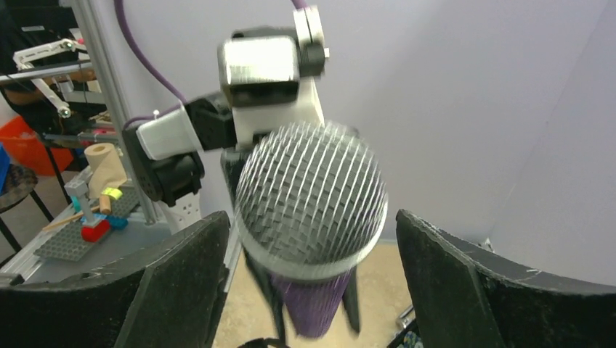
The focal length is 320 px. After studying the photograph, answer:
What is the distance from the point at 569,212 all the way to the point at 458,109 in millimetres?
326

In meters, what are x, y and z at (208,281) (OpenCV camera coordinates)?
(-0.042, 0.041, 0.124)

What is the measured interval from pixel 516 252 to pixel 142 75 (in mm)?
1060

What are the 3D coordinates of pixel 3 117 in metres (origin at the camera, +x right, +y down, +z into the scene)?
(-2.331, -0.461, 2.347)

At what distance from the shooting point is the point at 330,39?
674mm

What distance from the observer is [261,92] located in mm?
178

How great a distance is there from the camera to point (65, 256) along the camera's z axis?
822 millimetres

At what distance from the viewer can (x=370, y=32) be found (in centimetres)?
66.3

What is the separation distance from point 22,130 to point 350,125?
2819mm

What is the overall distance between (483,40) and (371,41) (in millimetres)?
235

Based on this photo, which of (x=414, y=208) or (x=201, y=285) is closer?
(x=201, y=285)

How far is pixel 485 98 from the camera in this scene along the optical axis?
730 mm

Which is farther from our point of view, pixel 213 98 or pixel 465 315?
pixel 213 98

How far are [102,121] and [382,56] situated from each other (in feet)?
4.856

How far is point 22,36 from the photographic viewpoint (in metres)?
1.220

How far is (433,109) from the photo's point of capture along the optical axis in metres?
0.752

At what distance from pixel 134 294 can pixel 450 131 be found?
0.813 metres

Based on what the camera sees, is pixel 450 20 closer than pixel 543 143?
Yes

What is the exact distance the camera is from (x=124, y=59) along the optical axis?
28.38 inches

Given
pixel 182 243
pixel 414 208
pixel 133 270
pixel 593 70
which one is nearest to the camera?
pixel 133 270

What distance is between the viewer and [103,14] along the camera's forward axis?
2.170ft

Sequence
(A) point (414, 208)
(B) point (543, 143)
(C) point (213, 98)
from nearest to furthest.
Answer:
(C) point (213, 98), (B) point (543, 143), (A) point (414, 208)

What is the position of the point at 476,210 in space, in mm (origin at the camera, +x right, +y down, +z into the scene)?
(477, 95, 919)
